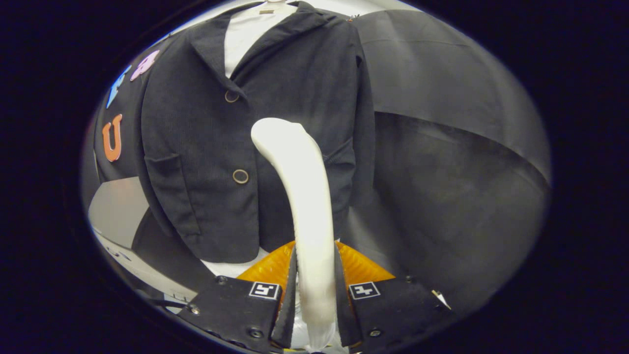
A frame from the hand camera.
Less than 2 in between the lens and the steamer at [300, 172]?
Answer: no
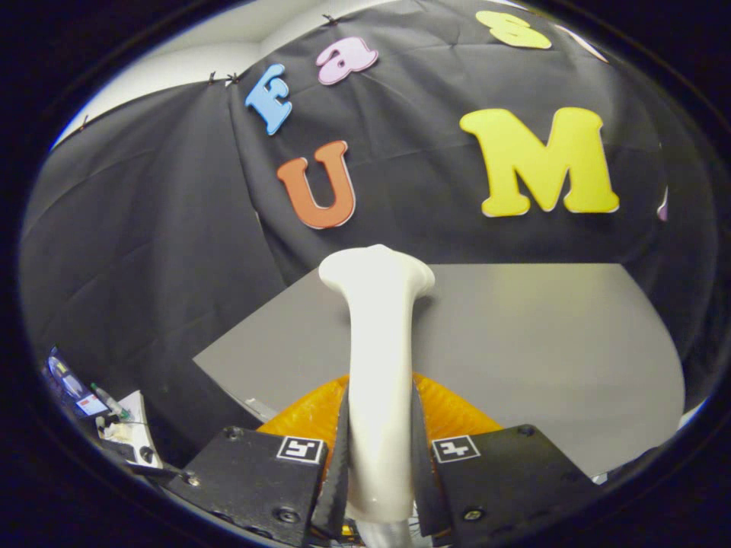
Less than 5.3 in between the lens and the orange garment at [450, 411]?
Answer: yes
